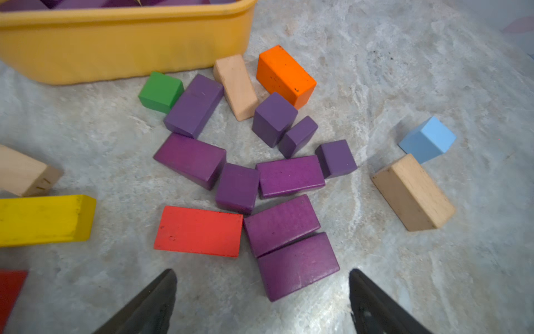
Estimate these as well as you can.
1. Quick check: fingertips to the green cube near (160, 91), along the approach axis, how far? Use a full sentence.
To be level with the green cube near (160, 91), the gripper must still advance 13.6 centimeters.
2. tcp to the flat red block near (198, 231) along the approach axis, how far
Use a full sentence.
Measured along the approach axis, the fingertips are short of the flat red block near (198, 231) by 4.5 centimeters.
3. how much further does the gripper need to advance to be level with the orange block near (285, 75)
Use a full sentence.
In the pointing direction, the distance still to close between the jaws and the orange block near (285, 75) is 15.5 centimeters.
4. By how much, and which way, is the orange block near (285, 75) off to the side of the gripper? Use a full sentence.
The horizontal offset in the image from the tool tip to the orange block near (285, 75) is 2.3 centimeters right.
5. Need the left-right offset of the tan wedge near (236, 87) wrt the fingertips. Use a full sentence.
For the fingers to line up with the tan wedge near (236, 87), the hand should shift 2.9 centimeters left.
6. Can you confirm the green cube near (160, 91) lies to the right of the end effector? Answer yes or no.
no
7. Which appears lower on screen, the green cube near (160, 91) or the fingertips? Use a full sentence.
The fingertips are lower in the photo.
